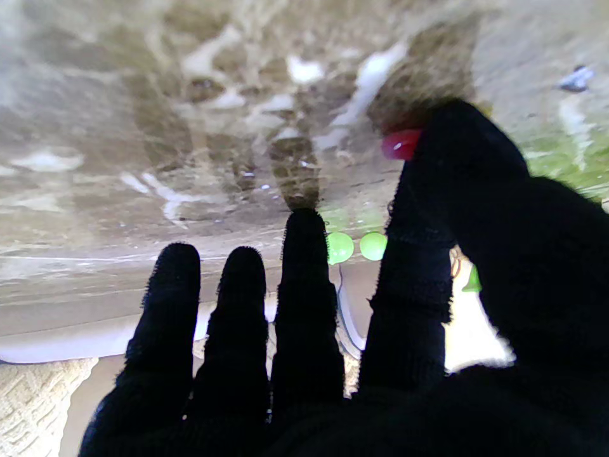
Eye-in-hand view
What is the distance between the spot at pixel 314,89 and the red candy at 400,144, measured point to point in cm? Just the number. 3.5
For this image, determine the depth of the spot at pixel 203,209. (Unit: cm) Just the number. 13.8
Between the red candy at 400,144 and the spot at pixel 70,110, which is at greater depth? red candy at 400,144
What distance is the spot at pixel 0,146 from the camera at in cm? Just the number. 7.1
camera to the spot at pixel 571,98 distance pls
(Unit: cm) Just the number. 8.8
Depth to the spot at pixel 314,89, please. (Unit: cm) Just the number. 6.8
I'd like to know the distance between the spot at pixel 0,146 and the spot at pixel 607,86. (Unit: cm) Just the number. 13.9
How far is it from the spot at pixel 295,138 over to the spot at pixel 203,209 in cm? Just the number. 6.5
